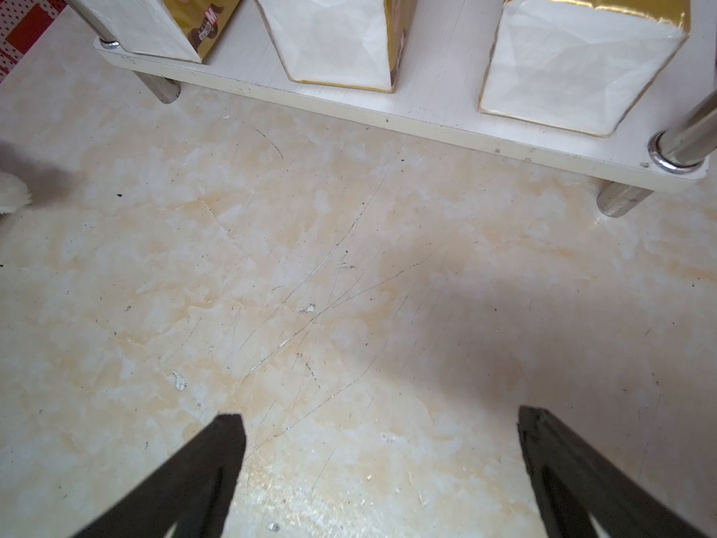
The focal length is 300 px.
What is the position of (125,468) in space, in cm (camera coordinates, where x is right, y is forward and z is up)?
(-17.7, 24.5, -14.2)

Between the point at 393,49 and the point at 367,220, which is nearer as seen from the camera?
the point at 393,49

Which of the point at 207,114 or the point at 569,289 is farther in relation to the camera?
the point at 207,114

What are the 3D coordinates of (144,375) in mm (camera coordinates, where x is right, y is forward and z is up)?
(-176, 264, -83)

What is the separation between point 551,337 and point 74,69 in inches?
23.49

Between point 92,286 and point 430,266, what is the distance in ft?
1.02

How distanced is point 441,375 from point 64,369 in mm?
319

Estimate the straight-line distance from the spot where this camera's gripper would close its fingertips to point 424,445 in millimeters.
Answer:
142

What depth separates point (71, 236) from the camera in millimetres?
319

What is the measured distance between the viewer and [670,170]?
0.570 feet

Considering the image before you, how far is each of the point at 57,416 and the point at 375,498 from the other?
26.7 cm

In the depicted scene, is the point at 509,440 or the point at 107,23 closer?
the point at 509,440

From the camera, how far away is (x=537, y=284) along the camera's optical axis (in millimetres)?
231

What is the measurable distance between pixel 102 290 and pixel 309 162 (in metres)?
0.22

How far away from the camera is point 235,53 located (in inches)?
10.32

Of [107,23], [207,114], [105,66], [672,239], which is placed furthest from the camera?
[105,66]

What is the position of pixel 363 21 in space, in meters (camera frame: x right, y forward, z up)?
(0.004, 0.180, 0.139)

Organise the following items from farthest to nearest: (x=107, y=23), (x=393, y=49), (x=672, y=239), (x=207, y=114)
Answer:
(x=207, y=114) → (x=107, y=23) → (x=672, y=239) → (x=393, y=49)

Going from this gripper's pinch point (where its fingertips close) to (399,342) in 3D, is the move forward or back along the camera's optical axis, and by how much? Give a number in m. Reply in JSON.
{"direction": "forward", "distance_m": 0.141}

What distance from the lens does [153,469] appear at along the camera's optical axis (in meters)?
0.24

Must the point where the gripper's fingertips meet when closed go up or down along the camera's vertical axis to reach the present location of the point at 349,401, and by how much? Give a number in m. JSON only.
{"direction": "down", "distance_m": 0.044}

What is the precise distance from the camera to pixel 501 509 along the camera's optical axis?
19.5cm

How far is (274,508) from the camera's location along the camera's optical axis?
219mm

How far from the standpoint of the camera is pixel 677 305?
210 millimetres

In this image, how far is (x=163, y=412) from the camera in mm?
252

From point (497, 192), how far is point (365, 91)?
137 mm

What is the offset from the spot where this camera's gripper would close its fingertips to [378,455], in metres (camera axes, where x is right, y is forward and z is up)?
(0.008, 0.122, -0.075)
